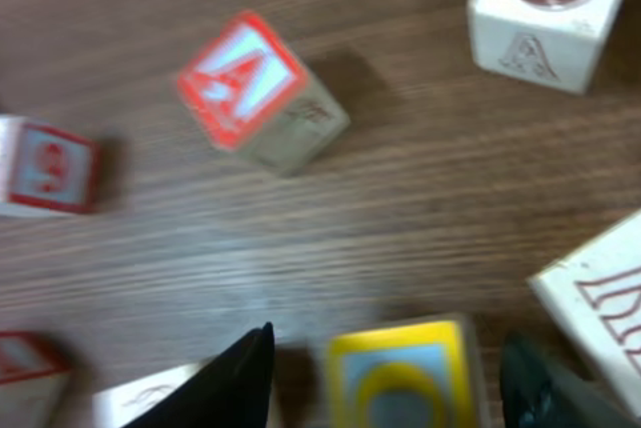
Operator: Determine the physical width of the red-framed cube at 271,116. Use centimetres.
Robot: 4cm
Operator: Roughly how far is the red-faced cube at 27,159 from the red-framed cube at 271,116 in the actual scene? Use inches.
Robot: 4in
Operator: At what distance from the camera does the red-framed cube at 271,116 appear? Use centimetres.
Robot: 11cm
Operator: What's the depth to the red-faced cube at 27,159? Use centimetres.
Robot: 14cm
